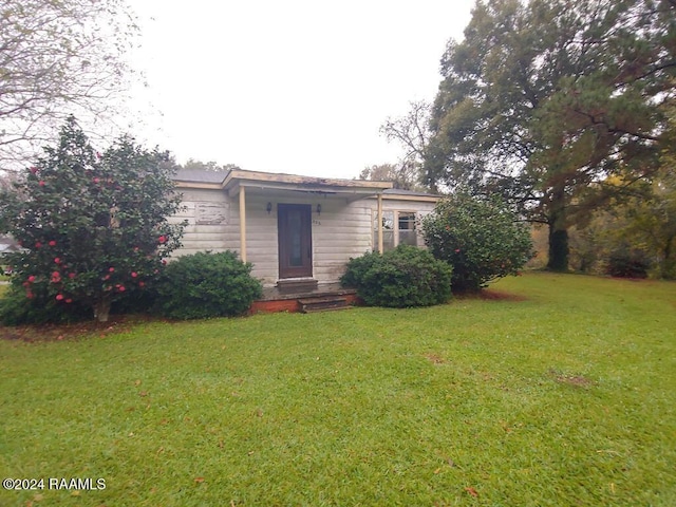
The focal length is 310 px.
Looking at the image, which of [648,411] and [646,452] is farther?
[648,411]

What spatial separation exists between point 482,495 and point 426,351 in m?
2.47

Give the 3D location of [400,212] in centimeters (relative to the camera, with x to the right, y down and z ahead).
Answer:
(199, -129, 984)

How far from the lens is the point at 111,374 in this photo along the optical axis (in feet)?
11.8

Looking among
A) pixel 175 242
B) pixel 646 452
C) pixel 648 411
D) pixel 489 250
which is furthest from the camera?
pixel 489 250

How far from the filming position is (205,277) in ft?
19.8

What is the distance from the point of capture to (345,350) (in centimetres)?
434

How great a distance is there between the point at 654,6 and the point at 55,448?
1271 centimetres

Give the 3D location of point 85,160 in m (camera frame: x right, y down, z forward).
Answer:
(-4.28, -1.58, 5.26)

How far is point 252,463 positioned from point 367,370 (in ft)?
5.93

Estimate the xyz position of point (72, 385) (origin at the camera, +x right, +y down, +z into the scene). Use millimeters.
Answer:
(-2839, 1405, 3320)

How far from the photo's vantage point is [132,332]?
5.29 meters

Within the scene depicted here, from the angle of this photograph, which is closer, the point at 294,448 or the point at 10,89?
the point at 294,448

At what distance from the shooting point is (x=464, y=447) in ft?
7.46

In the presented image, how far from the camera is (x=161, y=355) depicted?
421 centimetres

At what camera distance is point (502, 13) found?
14648 millimetres

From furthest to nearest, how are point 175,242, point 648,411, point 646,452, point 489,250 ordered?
point 489,250 > point 175,242 > point 648,411 > point 646,452

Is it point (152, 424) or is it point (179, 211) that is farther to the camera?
point (179, 211)

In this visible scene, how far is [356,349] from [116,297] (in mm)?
4505

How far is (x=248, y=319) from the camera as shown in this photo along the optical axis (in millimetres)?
6141

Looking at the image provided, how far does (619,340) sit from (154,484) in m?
6.26

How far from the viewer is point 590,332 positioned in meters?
5.30

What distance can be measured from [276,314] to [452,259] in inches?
200
